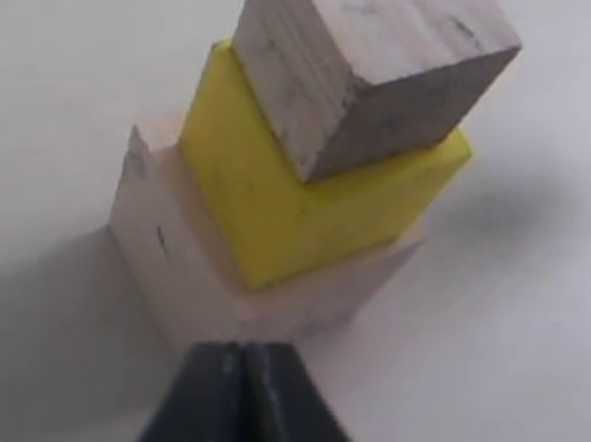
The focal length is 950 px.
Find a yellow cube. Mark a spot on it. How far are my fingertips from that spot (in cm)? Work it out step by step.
Where the fingertips would meet: pixel (254, 414), depth: about 12.0 cm
Yellow cube: pixel (285, 227), depth: about 27.0 cm
Ahead = object depth - fingertip depth = 27.0 - 12.0 = 15.0 cm
Right of the fingertips: about 1.1 cm
Down from the fingertips: about -1.3 cm
Straight-line distance = sqrt(ahead^2 + right^2 + down^2) = sqrt(15.0^2 + 1.1^2 + (-1.3)^2) = 15.1 cm
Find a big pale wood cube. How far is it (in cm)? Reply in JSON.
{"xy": [169, 237], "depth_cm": 33.7}
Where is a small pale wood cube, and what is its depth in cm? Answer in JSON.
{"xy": [371, 39], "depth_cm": 23.0}
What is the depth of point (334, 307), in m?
0.355
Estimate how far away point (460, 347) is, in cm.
40.4
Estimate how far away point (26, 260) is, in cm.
38.3
